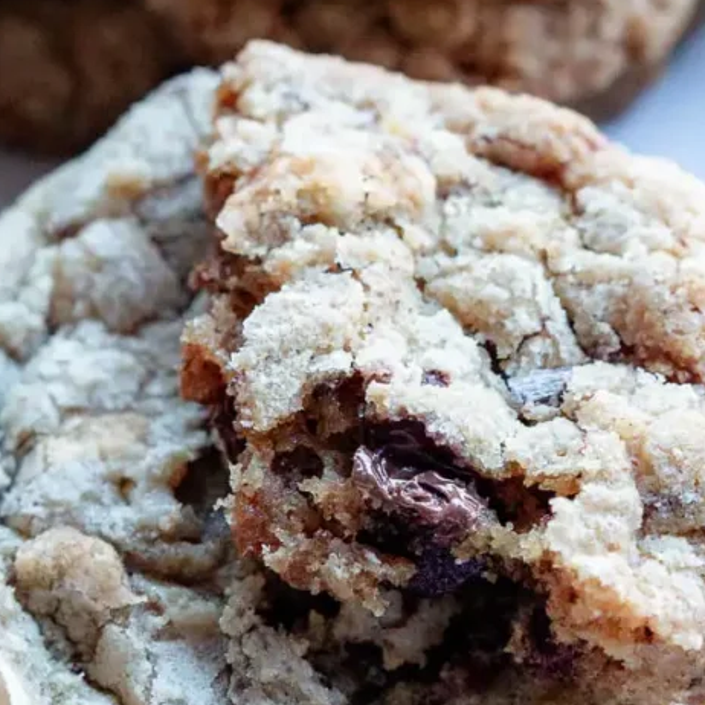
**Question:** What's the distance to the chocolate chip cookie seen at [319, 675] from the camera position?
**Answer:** Approx. 248 millimeters

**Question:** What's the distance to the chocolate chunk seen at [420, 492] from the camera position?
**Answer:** Approx. 233 millimeters

